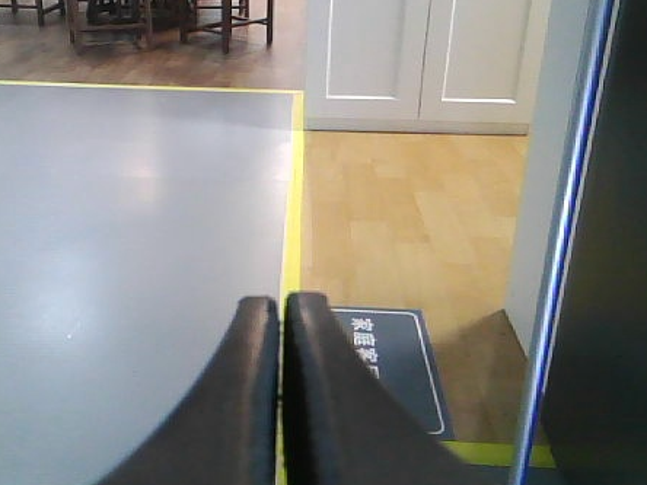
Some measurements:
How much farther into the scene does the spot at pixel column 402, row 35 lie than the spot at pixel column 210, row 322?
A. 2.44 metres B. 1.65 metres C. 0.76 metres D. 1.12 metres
D. 1.12 metres
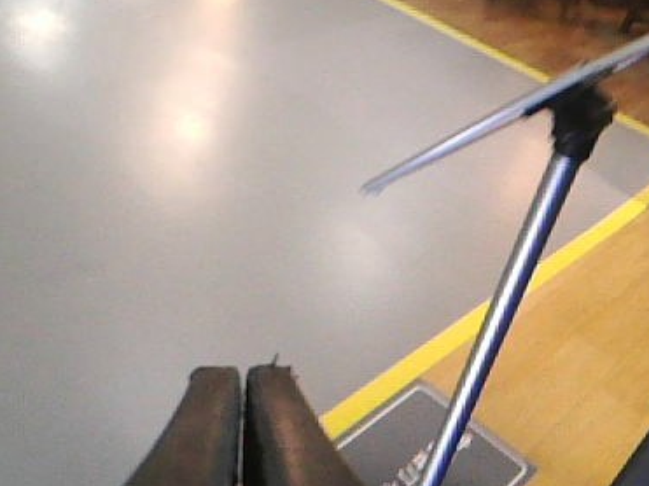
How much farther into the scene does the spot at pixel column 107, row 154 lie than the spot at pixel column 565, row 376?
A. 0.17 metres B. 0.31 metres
B. 0.31 metres
